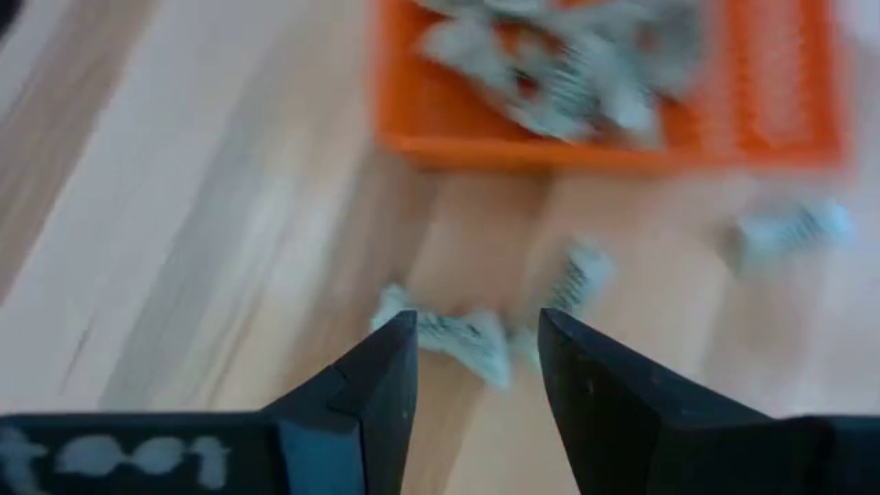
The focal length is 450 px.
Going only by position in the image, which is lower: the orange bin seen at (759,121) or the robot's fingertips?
The robot's fingertips.

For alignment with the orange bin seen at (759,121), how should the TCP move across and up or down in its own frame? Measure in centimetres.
Right 10.8 centimetres and up 4.5 centimetres.

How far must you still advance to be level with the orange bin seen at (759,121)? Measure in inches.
3.0 inches.

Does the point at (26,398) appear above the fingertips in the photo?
No.

